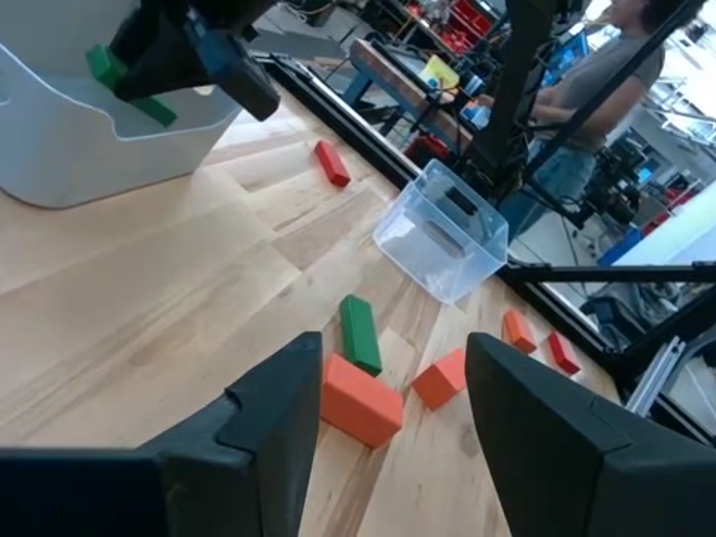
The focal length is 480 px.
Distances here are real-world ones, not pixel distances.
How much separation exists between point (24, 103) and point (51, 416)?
159mm

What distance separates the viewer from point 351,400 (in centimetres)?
30.4

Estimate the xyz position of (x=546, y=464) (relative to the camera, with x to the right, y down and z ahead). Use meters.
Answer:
(0.029, 0.030, 0.072)

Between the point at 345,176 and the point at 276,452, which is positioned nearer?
the point at 276,452

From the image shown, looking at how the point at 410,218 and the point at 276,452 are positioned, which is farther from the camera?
the point at 410,218

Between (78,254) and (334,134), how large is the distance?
1.695ft

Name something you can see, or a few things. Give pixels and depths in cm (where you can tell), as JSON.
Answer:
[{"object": "green block", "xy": [103, 66]}, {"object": "table", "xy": [221, 284], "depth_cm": 34.5}, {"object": "tray", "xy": [27, 134], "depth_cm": 25.6}]

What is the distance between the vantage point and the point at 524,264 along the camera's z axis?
0.759 meters

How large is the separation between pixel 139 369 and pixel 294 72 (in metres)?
0.649

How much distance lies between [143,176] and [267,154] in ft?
0.691

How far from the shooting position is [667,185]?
4025 mm

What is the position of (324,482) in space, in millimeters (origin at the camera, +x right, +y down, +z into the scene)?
(-19, 124, 279)

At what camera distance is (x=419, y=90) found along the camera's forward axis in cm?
175.6

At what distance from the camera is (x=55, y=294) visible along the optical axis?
10.10 inches

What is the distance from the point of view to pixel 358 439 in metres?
0.318

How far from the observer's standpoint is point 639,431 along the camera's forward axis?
64 millimetres

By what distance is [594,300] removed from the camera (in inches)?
126.00

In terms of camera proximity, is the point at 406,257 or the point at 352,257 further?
the point at 406,257
